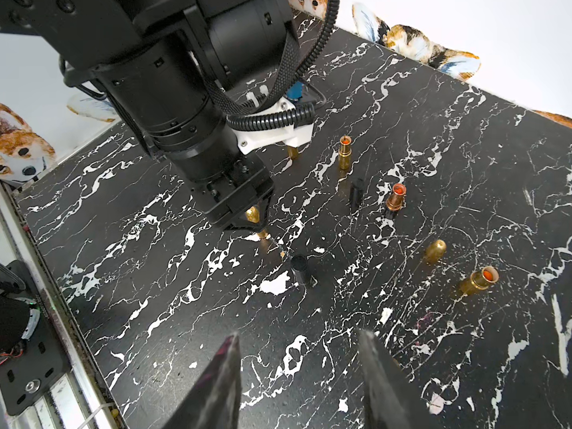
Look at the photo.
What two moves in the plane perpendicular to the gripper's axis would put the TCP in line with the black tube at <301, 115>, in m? Left 0.002 m and up 0.052 m.
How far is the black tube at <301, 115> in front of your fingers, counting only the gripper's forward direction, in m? Approximately 0.117 m.
